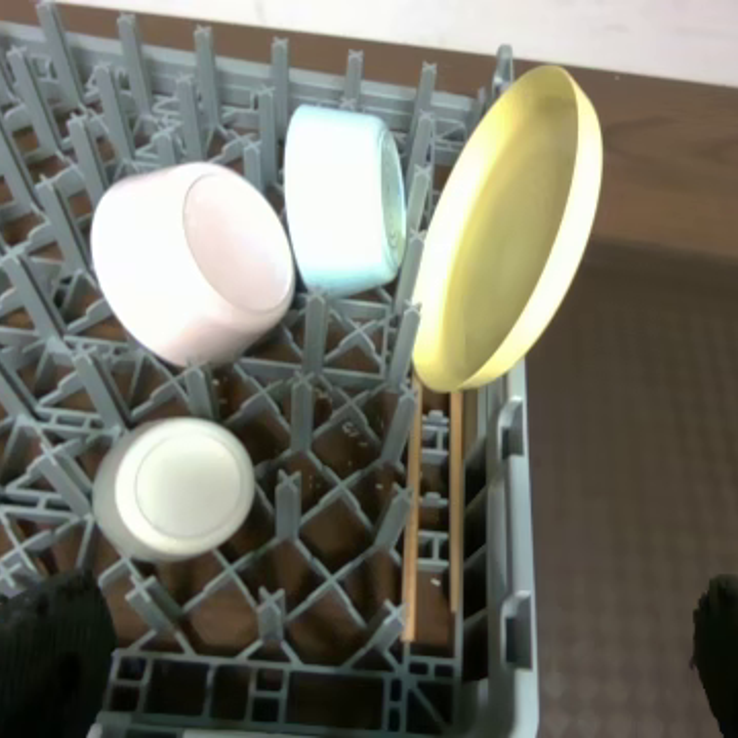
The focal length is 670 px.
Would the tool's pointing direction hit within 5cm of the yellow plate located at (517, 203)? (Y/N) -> N
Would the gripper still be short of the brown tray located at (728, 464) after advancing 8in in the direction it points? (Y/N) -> Y
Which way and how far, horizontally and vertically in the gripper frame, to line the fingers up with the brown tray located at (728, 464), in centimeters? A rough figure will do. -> The gripper should go 22cm to the right and 18cm down.
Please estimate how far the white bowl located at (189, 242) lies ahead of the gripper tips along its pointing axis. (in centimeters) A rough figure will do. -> The white bowl located at (189, 242) is 26cm ahead.
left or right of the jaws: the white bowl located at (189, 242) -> Left for the white bowl located at (189, 242).
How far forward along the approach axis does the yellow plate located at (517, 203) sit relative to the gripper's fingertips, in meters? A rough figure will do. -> 0.32m along the approach axis.
